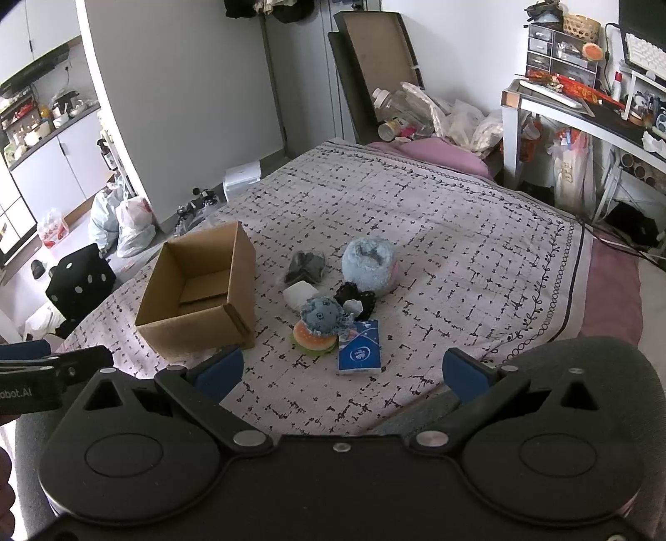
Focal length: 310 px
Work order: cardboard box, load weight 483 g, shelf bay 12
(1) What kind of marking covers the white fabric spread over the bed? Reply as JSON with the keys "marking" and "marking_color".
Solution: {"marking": "rows of script-like marks", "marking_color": "black"}
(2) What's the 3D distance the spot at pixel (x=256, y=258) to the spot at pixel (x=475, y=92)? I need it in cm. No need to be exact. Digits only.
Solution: 97
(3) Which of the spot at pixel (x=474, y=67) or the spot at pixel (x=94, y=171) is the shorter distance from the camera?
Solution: spot at pixel (x=474, y=67)
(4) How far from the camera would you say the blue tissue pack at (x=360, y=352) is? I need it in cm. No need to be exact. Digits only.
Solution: 37
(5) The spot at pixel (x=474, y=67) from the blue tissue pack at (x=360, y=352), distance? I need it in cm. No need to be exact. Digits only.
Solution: 106
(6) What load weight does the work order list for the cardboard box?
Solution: 483 g
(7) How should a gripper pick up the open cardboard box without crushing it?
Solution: Grip one side wall gently
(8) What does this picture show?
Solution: A gripper faces a bed holding an open cardboard box and a small cluster of soft items, with a cluttered desk and a kitchen area in the background.
